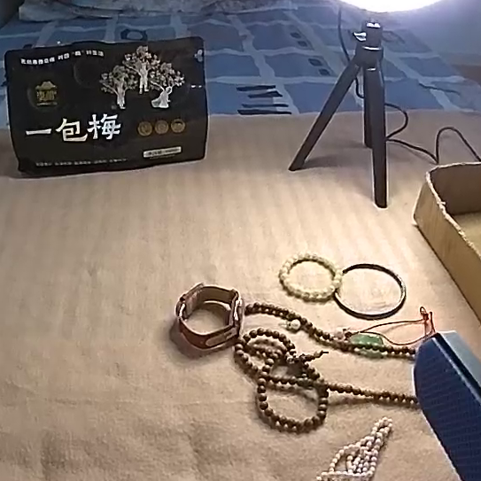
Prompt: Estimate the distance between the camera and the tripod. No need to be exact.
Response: ~581 millimetres

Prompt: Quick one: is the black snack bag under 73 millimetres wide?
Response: no

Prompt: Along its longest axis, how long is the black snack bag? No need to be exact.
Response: ~236 millimetres

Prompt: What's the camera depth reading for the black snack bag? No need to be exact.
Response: ~629 millimetres

